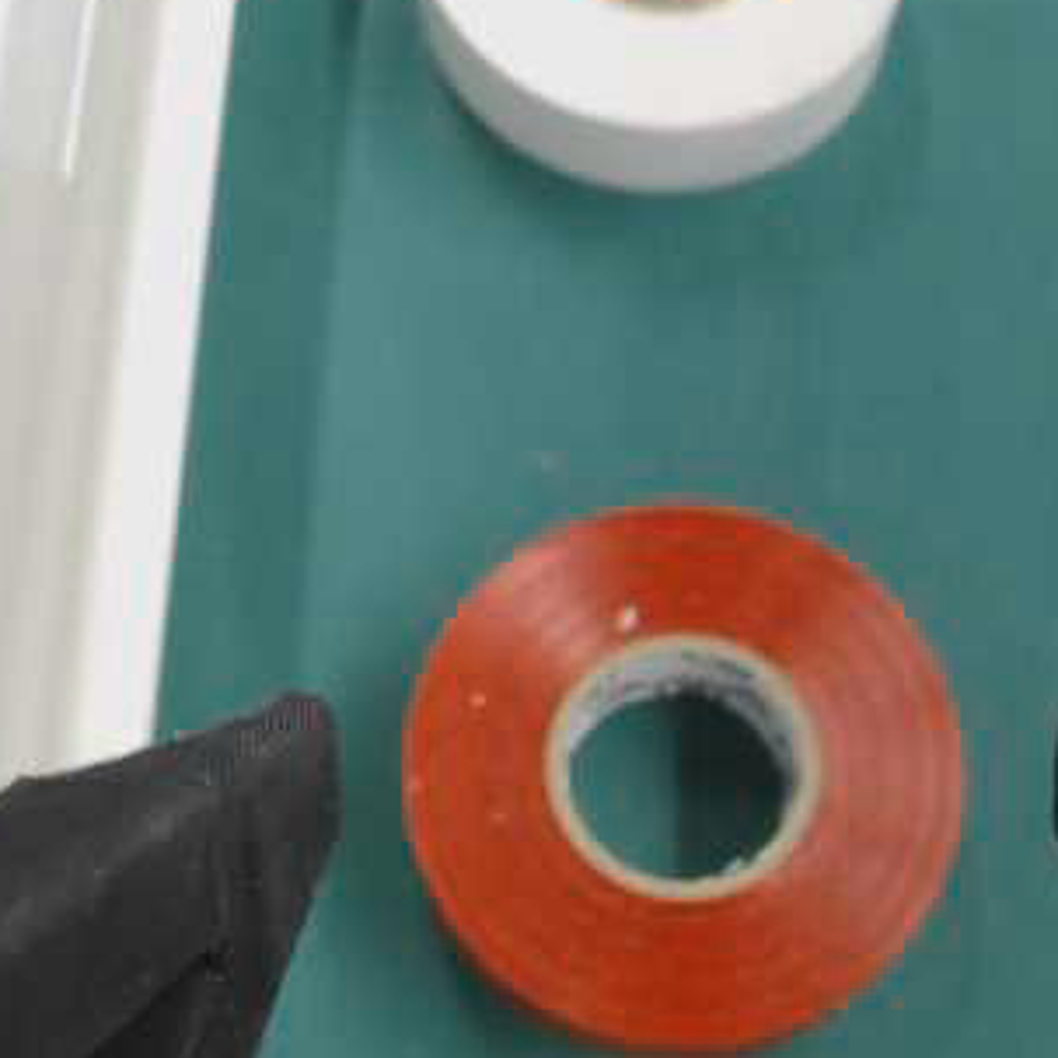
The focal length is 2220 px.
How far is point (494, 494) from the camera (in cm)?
32.5
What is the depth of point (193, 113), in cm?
29.1
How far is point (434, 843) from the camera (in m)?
0.288
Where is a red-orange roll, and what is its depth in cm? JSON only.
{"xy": [721, 948], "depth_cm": 28.7}
